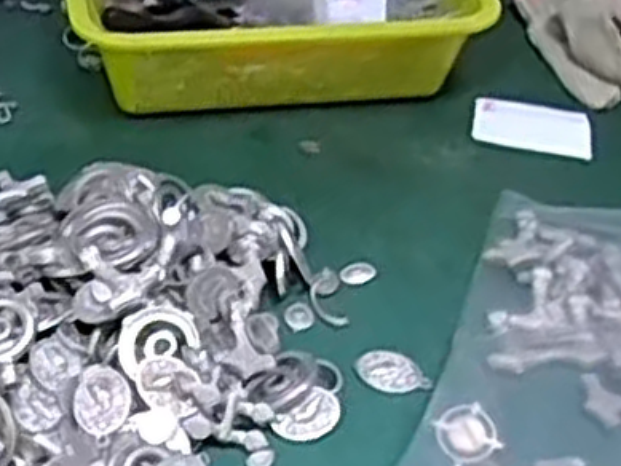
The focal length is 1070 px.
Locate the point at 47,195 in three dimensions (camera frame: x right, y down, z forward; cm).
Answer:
(-14.9, -2.1, 59.7)

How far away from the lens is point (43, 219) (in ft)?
1.862

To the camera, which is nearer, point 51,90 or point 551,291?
point 551,291

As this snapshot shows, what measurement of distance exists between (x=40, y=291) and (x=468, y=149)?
0.300 m

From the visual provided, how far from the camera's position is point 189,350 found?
0.485m

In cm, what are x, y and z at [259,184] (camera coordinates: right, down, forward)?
(-3.0, -2.9, 63.4)

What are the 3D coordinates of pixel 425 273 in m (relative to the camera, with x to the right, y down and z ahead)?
(0.062, 0.022, 0.587)

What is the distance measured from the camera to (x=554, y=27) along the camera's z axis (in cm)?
79.1

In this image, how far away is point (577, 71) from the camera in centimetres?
76.5

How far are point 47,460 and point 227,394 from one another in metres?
0.084

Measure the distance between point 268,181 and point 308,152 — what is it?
0.137 feet

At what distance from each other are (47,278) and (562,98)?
39.8 centimetres

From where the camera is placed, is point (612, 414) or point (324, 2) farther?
point (324, 2)

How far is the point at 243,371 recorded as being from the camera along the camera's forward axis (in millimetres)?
502

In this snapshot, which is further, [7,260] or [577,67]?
[577,67]

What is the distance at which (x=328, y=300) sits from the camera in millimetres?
564

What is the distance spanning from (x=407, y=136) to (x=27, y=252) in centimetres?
27.7

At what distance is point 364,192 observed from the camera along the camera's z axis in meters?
0.639

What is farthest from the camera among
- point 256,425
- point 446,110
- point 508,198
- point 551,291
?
point 446,110

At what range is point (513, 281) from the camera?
0.575m

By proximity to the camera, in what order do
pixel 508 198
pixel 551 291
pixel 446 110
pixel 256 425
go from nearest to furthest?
pixel 256 425, pixel 551 291, pixel 508 198, pixel 446 110

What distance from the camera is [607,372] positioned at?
52.5 centimetres

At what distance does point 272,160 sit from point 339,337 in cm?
15.1
